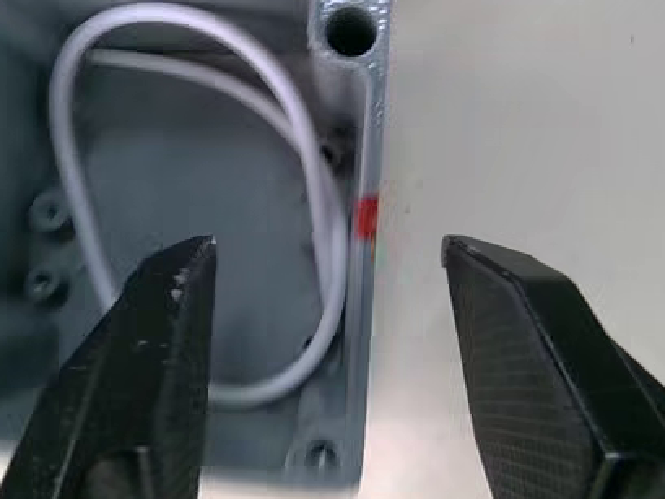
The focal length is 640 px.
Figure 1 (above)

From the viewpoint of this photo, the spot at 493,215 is 13.3 centimetres away.
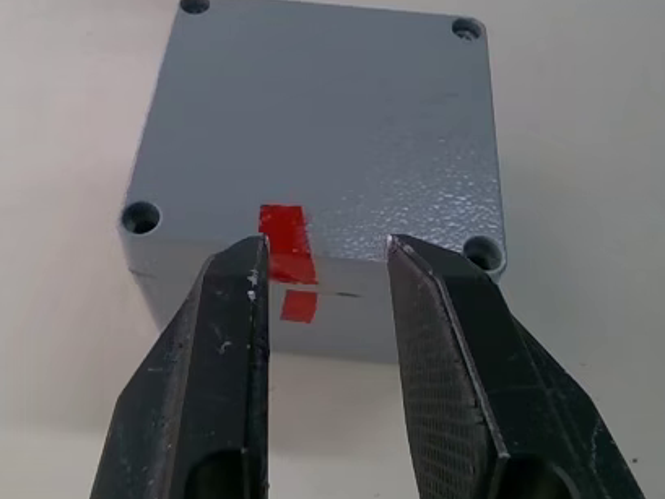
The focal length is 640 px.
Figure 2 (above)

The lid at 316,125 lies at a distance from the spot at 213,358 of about 8.6 centimetres.
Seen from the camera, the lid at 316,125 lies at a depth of 14.3 centimetres.
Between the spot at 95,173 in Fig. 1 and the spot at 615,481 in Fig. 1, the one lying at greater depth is the spot at 95,173 in Fig. 1.
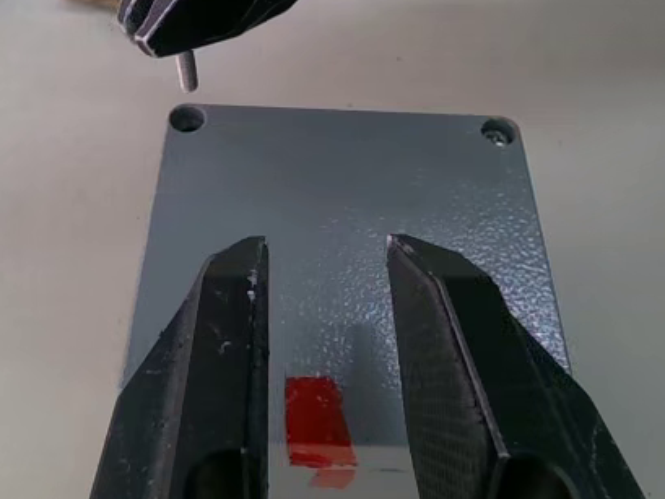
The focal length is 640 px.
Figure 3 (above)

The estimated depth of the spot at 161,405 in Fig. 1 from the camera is 6.1 centimetres.
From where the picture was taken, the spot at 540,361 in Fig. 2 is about 7.0 centimetres away.
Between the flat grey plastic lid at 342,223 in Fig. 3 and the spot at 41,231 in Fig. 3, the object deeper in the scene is the spot at 41,231 in Fig. 3.
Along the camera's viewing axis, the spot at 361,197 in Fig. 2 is 13.5 centimetres out.
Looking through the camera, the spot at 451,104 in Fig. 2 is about 14.8 centimetres away.
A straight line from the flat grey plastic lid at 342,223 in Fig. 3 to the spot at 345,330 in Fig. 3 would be 2.3 centimetres long.
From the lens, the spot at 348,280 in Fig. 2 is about 13.5 centimetres away.
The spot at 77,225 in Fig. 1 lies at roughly 11.7 centimetres from the camera.
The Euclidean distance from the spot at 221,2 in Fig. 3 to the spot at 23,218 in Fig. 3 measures 11.8 centimetres.
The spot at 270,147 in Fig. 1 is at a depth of 11.9 centimetres.
